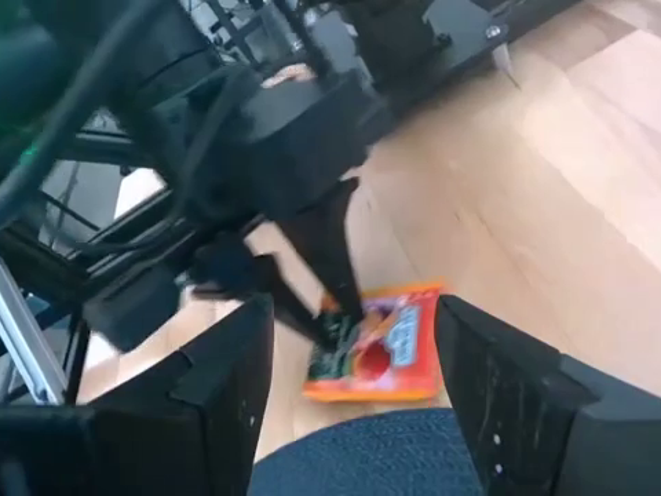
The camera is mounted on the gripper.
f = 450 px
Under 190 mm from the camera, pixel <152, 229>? nope
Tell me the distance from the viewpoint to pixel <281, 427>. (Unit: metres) 0.241
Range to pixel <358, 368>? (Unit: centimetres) 23.8
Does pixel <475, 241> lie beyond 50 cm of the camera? nope
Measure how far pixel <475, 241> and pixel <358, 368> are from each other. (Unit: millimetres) 94
